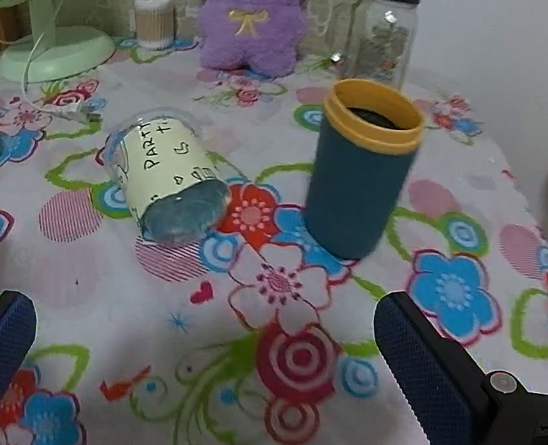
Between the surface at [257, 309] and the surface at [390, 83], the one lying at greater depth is the surface at [390, 83].
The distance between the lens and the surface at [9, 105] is thirty-eight centimetres.
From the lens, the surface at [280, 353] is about twenty-two centimetres away.
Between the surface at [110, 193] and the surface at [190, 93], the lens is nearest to the surface at [110, 193].
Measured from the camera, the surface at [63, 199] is twenty-eight centimetres away.
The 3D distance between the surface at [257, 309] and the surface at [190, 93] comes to twenty-eight centimetres.
